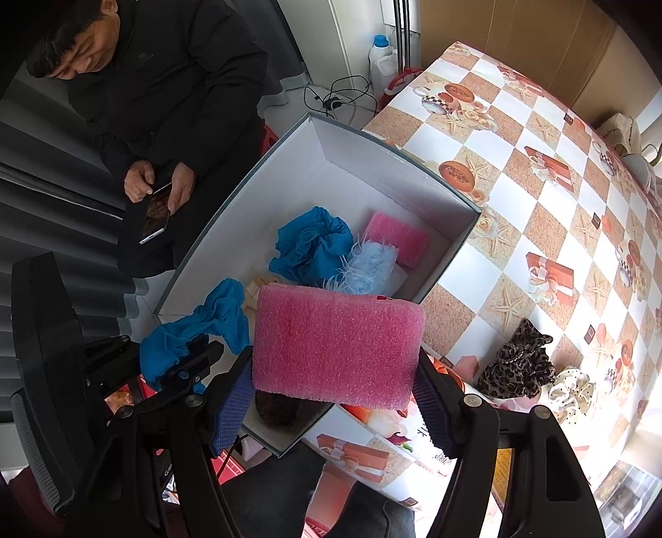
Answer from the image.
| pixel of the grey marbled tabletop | Not visible. |
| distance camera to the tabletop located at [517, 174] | 266 millimeters. |
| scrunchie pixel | [517, 364] |
